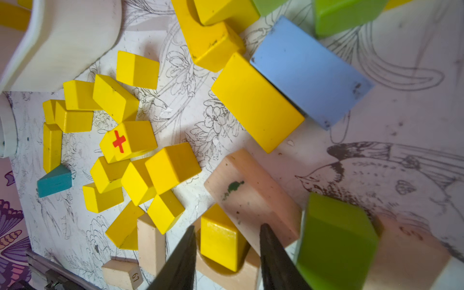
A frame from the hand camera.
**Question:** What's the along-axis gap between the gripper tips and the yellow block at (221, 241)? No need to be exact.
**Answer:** roughly 0.01 meters

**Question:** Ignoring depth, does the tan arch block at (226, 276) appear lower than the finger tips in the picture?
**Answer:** yes

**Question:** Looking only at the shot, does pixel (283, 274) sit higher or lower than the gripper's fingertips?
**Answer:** lower

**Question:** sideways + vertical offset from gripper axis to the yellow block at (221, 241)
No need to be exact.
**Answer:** left by 0.01 meters / down by 0.02 meters

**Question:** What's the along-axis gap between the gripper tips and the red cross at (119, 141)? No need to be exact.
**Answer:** roughly 0.08 meters

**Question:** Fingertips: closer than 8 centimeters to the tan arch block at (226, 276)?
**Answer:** yes

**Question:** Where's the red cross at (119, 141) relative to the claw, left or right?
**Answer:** left

